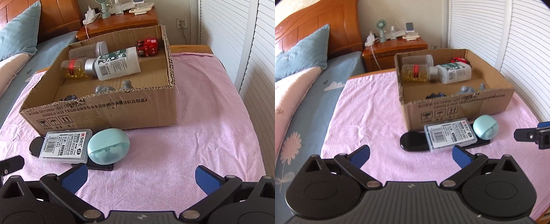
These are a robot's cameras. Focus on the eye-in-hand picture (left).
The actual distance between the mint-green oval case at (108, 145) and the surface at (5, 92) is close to 0.80 m.
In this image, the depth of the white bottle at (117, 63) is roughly 0.30 m.
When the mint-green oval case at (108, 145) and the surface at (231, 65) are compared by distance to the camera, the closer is the mint-green oval case at (108, 145).
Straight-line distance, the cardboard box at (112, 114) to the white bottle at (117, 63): 0.12 m.
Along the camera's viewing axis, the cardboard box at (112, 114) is 0.23 m out.
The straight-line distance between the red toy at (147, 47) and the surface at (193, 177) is 0.29 m.
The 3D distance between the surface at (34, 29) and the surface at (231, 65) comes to 1.21 m.
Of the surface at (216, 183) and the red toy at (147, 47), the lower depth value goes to the surface at (216, 183).
